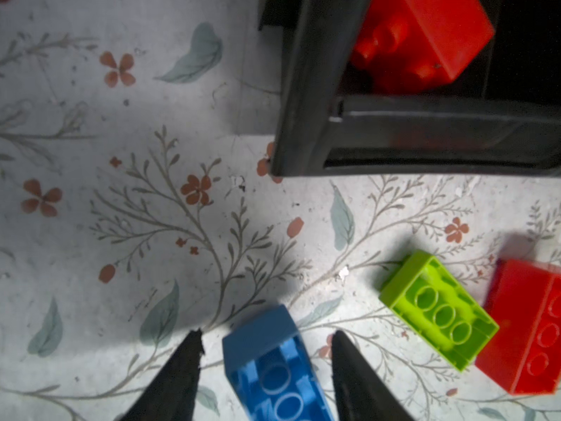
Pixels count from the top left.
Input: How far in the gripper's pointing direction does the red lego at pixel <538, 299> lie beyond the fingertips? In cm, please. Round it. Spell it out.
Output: Two centimetres.
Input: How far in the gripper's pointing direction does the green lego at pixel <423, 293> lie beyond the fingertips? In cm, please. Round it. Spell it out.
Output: Three centimetres.
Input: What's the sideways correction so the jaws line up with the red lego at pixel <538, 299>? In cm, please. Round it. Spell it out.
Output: Right by thirteen centimetres.
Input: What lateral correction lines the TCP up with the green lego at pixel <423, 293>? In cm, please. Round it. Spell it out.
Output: Right by eight centimetres.
